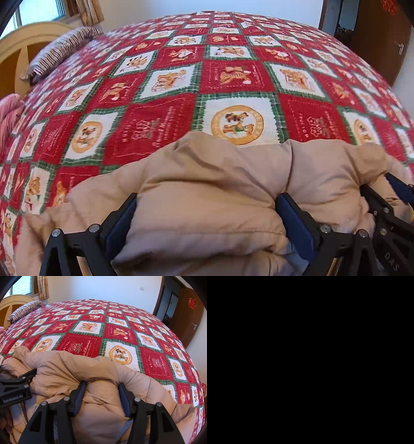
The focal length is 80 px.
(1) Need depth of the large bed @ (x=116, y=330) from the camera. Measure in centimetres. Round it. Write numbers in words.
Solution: twenty-two centimetres
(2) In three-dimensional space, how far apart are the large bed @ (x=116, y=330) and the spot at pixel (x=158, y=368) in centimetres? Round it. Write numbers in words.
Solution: sixteen centimetres
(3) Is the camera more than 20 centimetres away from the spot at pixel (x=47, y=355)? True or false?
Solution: false
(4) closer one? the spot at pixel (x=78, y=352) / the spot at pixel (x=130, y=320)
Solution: the spot at pixel (x=78, y=352)
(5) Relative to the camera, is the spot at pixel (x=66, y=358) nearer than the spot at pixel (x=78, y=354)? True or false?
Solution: true
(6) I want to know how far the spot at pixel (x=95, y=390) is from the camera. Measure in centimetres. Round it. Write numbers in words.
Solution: ten centimetres
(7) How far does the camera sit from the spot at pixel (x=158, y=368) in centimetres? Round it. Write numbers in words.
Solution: fifteen centimetres
